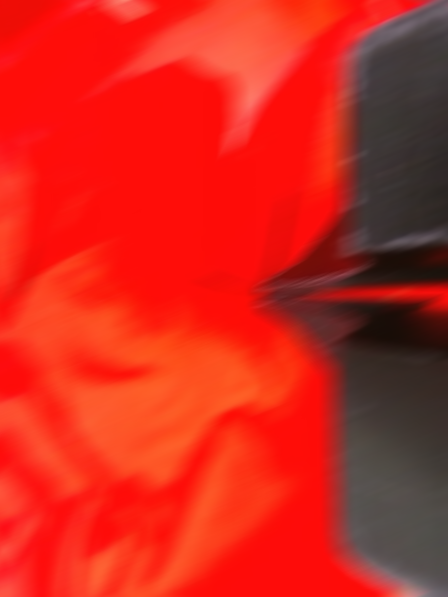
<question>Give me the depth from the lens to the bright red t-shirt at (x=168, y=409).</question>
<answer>~16.9 cm.</answer>
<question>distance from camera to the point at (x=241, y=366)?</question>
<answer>~17.1 cm.</answer>
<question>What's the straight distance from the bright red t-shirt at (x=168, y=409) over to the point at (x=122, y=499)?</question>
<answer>~4.7 cm.</answer>
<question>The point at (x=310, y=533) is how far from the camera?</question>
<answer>~16.6 cm.</answer>
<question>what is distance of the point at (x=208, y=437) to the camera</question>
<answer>~16.9 cm.</answer>
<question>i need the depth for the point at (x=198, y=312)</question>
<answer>~17.1 cm.</answer>
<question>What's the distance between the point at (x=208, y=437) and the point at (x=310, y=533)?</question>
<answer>~6.4 cm.</answer>
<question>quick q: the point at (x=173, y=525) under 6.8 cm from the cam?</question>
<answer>No.</answer>
